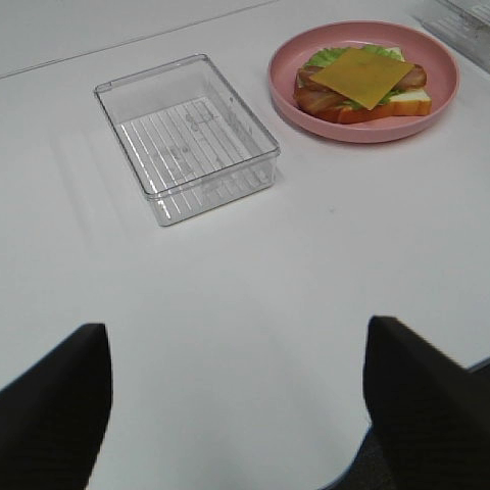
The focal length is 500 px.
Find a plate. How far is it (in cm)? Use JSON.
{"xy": [421, 50], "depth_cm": 60.2}
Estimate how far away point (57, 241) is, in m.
0.472
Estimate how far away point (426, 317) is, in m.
0.397
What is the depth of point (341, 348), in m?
0.384
